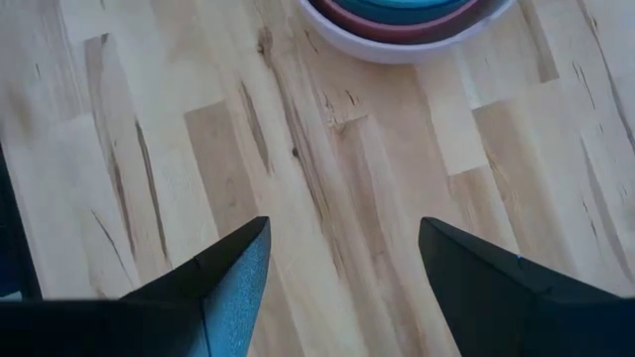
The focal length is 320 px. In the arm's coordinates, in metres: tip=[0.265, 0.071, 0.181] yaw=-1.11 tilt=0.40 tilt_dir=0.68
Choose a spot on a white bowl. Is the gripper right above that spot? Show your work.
White bowl: pixel (378, 53)
Where the gripper would land: (348, 205)
Offset right in the picture ≈ 0.022 m
Offset up in the picture ≈ 0.111 m
Picture right, in the arm's axes = (cos(yaw), sin(yaw)) = (cos(-1.11), sin(-1.11)) = (0.445, -0.896)
Picture up, in the arm's axes = (-sin(yaw), cos(yaw)) = (0.896, 0.445)
Move = offset right · picture right + offset up · picture up = 0.022 · (0.445, -0.896) + 0.111 · (0.896, 0.445) = (0.109, 0.030) m
New position = tip + move = (0.265, 0.071) + (0.109, 0.030) = (0.374, 0.101) m
Length of the move = √(0.109² + 0.030²) = 0.113 m
Lined up (within 0.02 m)? 0.113 ≥ 0.02, so no
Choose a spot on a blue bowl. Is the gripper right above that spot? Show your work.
Blue bowl: pixel (387, 15)
Where the gripper would land: (348, 205)
Offset right in the picture ≈ 0.026 m
Offset up in the picture ≈ 0.129 m
Picture right, in the arm's axes = (cos(yaw), sin(yaw)) = (cos(-1.11), sin(-1.11)) = (0.445, -0.896)
Picture up, in the arm's axes = (-sin(yaw), cos(yaw)) = (0.896, 0.445)
Move = offset right · picture right + offset up · picture up = 0.026 · (0.445, -0.896) + 0.129 · (0.896, 0.445) = (0.127, 0.034) m
New position = tip + move = (0.265, 0.071) + (0.127, 0.034) = (0.392, 0.105) m
Length of the move = √(0.127² + 0.034²) = 0.131 m
Lined up (within 0.02 m)? 0.131 ≥ 0.02, so no
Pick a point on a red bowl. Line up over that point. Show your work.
Red bowl: pixel (431, 31)
Where the gripper would land: (348, 205)
Offset right in the picture ≈ 0.056 m
Offset up in the picture ≈ 0.122 m
Picture right, in the arm's axes = (cos(yaw), sin(yaw)) = (cos(-1.11), sin(-1.11)) = (0.445, -0.896)
Picture up, in the arm's axes = (-sin(yaw), cos(yaw)) = (0.896, 0.445)
Move = offset right · picture right + offset up · picture up = 0.056 · (0.445, -0.896) + 0.122 · (0.896, 0.445) = (0.134, 0.004) m
New position = tip + move = (0.265, 0.071) + (0.134, 0.004) = (0.399, 0.075) m
Length of the move = √(0.134² + 0.004²) = 0.134 m
Lined up before moving (within 0.02 m)? 0.134 ≥ 0.02, so no
